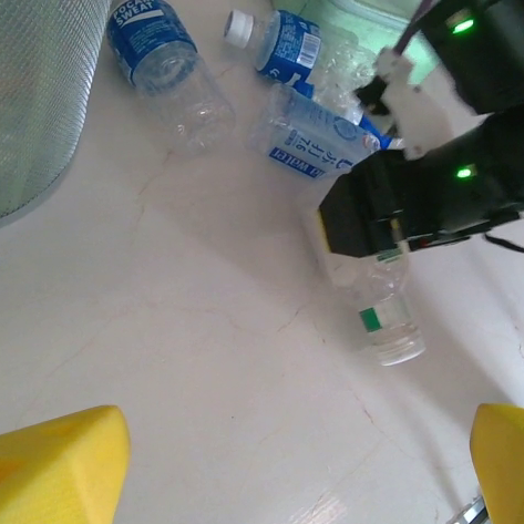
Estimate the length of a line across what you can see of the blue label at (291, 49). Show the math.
Actual size ≈ 4.3 cm
Edges: (276, 44), (317, 58)
Size in the image = √((317 − 276)² + (58 − 44)²) = 43 px
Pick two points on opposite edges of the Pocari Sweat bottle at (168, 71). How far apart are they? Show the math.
Actual size ≈ 5.9 cm
Edges: (136, 90), (197, 55)
Size in the image = √((197 − 136)² + (90 − 55)²) = 70 px
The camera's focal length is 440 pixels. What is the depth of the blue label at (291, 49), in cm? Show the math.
Depth = focal length × actual size ÷ size in the image = 440 × 4.3 ÷ 43 = 44.0 cm
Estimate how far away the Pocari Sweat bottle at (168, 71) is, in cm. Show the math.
Depth = focal length × actual size ÷ size in the image = 440 × 5.9 ÷ 70 = 37.1 cm
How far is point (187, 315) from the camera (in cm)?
33.8
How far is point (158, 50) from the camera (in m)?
0.344
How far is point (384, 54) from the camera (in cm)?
28.6
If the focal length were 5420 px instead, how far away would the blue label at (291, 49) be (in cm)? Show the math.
Depth = focal length × actual size ÷ size in the image = 5420 × 4.3 ÷ 43 = 542.0 cm
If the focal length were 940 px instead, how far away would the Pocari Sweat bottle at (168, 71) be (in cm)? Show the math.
Depth = focal length × actual size ÷ size in the image = 940 × 5.9 ÷ 70 = 79.2 cm
